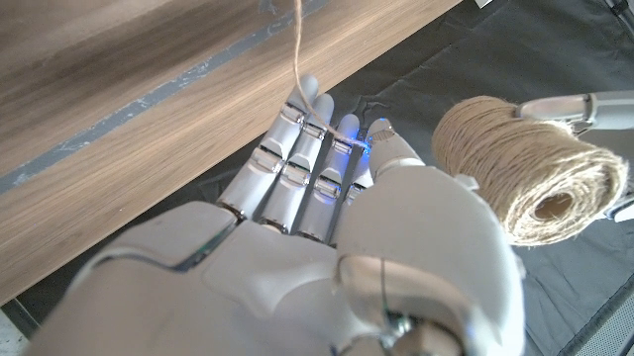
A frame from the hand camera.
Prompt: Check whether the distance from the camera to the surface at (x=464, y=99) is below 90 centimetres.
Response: yes

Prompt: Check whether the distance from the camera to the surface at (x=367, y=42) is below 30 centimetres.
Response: no

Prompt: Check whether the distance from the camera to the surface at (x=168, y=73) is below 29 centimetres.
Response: yes

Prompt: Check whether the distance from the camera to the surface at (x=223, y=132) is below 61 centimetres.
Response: yes

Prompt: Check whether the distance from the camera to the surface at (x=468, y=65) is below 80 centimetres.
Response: yes

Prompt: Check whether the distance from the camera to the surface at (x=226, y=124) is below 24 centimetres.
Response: no

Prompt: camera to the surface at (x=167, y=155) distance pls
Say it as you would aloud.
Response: thirty-two centimetres

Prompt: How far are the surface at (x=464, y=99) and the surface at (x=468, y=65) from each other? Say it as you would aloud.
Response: ten centimetres

